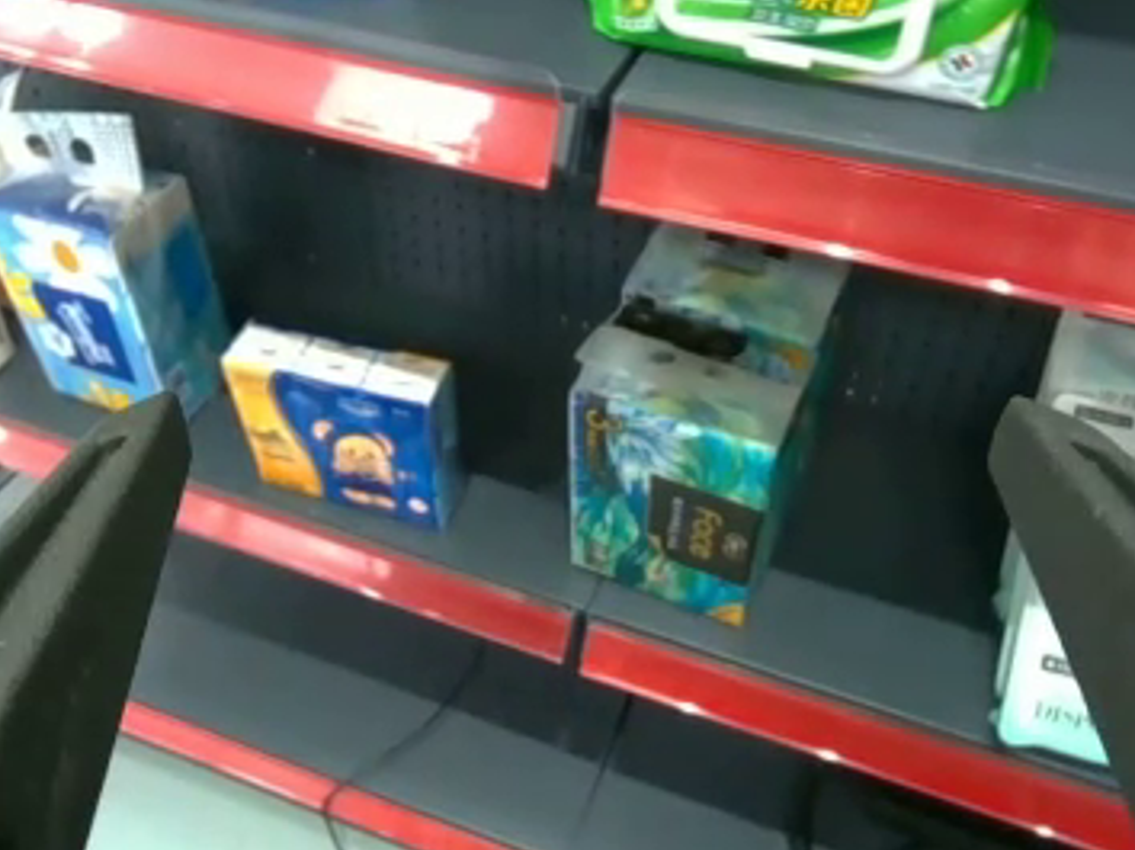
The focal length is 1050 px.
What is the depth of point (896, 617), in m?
0.735
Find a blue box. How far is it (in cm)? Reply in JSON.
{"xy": [104, 264], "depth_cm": 73.2}
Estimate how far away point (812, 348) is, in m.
0.644
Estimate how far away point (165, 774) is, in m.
1.205
